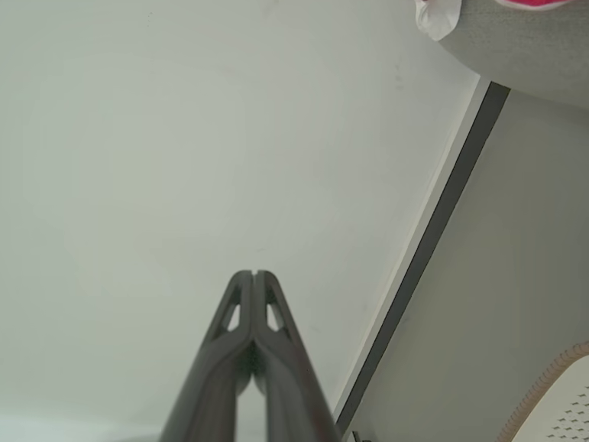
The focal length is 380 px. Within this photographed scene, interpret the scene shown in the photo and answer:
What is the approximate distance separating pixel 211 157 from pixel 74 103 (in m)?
0.236

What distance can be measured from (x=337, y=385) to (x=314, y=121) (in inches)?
27.74

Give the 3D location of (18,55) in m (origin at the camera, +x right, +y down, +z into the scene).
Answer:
(-0.420, -0.255, 0.549)

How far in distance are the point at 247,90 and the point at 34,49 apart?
33.0 cm

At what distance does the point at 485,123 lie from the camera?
2.351 feet

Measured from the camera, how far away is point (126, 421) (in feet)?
3.127

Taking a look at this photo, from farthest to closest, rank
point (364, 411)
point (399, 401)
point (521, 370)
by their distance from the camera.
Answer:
1. point (364, 411)
2. point (399, 401)
3. point (521, 370)

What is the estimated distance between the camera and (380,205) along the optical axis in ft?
2.511

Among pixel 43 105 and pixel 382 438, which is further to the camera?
pixel 382 438

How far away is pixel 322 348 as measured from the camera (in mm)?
927

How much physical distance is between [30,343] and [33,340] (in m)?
0.014

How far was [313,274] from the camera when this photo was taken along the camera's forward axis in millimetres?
817

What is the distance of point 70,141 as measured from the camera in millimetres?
618

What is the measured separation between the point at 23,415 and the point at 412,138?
117.1cm

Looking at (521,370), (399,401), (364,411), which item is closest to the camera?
(521,370)

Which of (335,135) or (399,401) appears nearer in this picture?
(335,135)

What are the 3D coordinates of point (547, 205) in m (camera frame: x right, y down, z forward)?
(0.377, -0.023, 0.593)

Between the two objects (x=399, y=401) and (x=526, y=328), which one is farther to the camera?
(x=399, y=401)

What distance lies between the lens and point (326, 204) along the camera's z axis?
29.40 inches

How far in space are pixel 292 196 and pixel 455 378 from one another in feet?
1.526

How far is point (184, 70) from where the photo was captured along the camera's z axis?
0.599 metres

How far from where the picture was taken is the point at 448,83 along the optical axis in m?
0.678

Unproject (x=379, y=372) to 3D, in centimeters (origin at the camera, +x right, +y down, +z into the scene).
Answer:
(22.2, 39.4, 97.1)
